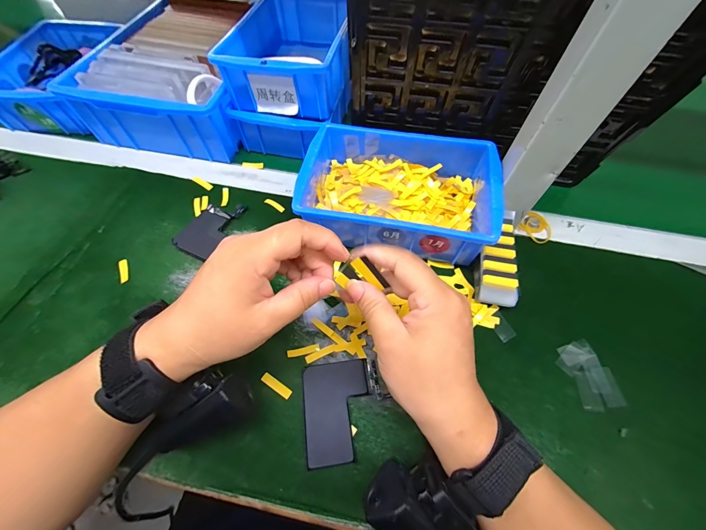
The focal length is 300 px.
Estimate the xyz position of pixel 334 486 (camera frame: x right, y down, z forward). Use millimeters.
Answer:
(-14, 166, 224)

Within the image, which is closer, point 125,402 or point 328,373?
point 125,402

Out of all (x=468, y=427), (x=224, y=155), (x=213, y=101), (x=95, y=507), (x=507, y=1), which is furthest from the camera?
(x=95, y=507)

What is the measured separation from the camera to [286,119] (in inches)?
13.93

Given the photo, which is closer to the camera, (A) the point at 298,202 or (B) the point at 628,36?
(B) the point at 628,36

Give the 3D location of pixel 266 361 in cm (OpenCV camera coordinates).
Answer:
(-7.7, 8.7, 26.7)

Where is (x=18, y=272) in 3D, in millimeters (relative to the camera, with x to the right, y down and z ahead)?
(-348, 7, 311)

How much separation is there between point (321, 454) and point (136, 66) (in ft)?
1.602

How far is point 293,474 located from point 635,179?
934 millimetres

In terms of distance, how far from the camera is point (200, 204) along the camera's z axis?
36.4cm

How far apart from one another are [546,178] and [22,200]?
1.955 ft

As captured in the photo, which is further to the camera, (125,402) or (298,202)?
(298,202)

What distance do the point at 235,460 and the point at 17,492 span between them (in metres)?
0.120

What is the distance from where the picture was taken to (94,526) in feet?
2.471

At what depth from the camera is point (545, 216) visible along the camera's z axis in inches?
14.18

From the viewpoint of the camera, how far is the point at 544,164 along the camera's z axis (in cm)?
26.7

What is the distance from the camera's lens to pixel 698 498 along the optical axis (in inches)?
8.69

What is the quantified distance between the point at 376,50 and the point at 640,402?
38.6 cm

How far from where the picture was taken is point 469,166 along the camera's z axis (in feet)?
1.156

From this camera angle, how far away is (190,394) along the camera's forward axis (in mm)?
199

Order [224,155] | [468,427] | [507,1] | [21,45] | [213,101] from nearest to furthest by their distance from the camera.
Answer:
[468,427] → [507,1] → [213,101] → [224,155] → [21,45]

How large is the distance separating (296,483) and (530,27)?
39.6 centimetres

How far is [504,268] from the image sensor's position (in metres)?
0.291
